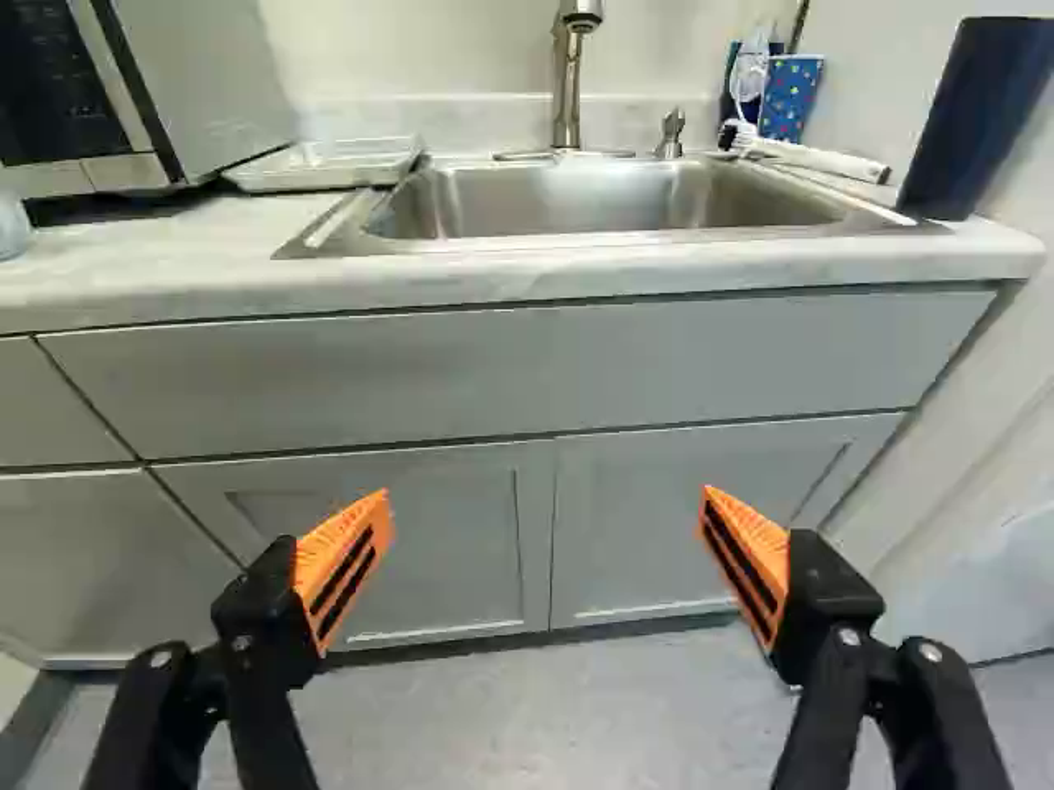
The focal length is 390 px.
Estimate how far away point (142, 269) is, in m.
0.323
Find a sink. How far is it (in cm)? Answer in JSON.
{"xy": [610, 196], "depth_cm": 71.4}
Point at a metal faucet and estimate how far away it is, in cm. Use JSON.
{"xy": [568, 84], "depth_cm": 63.5}
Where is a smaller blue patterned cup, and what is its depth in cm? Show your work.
Pixel: (791, 97)
Endpoints: (764, 91), (814, 101)
Apparent size = √((814 - 764)² + (101 - 91)²) = 51 px
Real size ≈ 8.2 cm
Distance = focal length × real size / apparent size = 390 × 8.2 / 51 = 62.7 cm
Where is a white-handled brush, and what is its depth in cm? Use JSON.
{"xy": [819, 160], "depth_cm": 59.4}
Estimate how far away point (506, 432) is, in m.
0.444
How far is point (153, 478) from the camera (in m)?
0.431
